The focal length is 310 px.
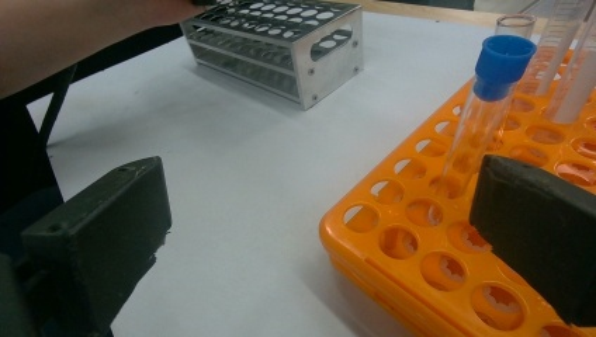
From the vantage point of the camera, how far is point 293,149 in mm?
285

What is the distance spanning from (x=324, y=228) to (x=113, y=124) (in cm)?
34.6

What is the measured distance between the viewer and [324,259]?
19.9 centimetres

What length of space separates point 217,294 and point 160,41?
0.570 metres

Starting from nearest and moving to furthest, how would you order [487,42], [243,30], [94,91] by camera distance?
[487,42], [243,30], [94,91]

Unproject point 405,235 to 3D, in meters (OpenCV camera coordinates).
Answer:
(0.054, 0.033, 0.152)

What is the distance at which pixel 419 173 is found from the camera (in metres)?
0.178

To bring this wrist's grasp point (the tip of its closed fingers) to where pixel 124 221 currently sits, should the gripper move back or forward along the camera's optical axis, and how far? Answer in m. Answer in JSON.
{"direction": "back", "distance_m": 0.044}

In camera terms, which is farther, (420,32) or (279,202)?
(420,32)

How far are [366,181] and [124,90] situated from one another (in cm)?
42.3

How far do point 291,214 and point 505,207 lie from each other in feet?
0.550

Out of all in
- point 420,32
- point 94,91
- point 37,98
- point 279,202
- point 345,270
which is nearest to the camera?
point 345,270

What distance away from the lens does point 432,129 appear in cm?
19.6

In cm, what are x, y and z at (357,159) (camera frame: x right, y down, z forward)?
(5.1, -0.8, 26.0)

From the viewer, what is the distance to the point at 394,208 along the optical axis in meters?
0.159

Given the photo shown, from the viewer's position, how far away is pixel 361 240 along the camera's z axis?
0.149 meters

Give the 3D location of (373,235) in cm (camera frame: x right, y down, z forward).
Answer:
(3.7, 3.3, 15.0)

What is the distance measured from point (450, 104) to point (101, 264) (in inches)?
8.60

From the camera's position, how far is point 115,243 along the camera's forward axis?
0.066m

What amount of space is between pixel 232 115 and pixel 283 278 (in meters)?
0.211

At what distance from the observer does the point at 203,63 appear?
1.487ft

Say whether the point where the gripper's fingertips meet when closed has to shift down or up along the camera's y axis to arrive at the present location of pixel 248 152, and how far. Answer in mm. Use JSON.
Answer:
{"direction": "up", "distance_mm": 22}

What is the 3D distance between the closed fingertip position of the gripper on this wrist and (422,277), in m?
0.064

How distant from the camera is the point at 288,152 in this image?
11.15 inches

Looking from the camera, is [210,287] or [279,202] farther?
[279,202]

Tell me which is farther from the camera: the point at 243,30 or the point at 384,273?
the point at 243,30

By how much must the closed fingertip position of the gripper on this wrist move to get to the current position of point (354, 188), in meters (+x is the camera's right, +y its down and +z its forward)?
(0.024, 0.005, 0.061)
